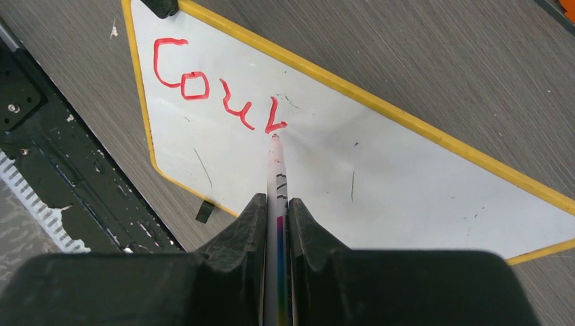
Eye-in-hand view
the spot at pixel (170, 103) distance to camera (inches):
8.9
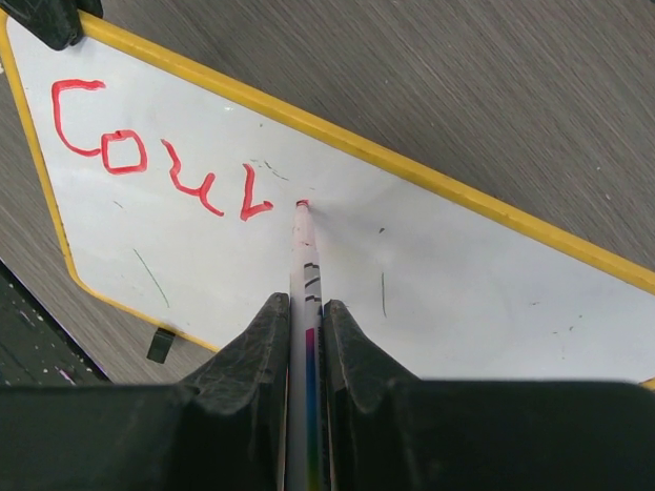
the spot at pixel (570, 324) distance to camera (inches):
7.3
